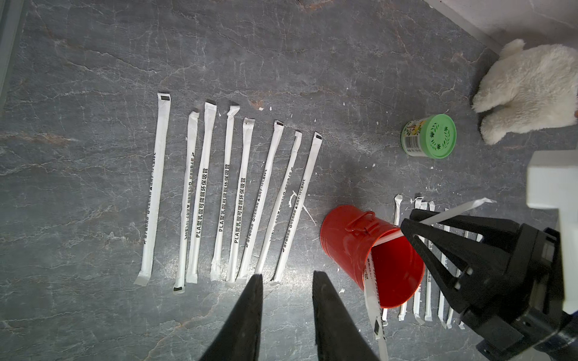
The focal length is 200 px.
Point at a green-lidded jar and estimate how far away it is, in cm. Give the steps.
Position in the image: (430, 140)
Opposite edges: (428, 117), (428, 157)
Apparent span = 157 - 117 = 40 px
Physical span ≈ 6.1 cm
Depth = focal length * physical span / apparent span = 200 * 6.1 / 40 = 30.5 cm
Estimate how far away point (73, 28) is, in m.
0.229
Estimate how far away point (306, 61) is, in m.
0.310
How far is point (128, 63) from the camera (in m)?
0.246
